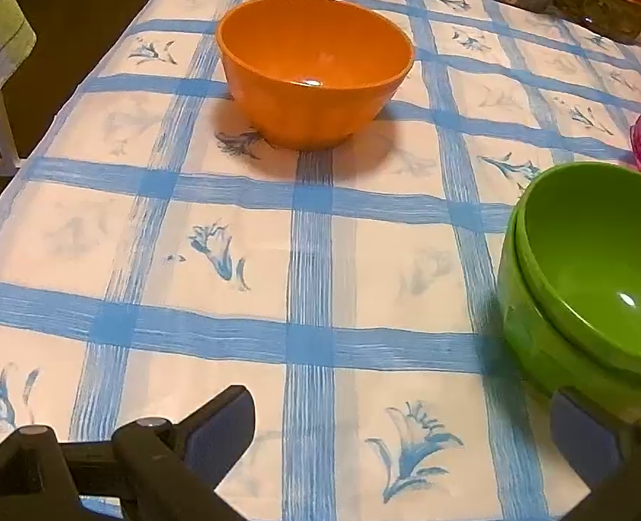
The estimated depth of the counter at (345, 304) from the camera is 12.9 in.
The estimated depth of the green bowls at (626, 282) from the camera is 12.7 in.
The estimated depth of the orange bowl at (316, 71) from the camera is 17.7 in.
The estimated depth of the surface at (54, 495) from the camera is 2.8 in.
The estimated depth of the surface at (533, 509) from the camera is 9.9 in.
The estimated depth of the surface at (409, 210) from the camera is 15.2 in.
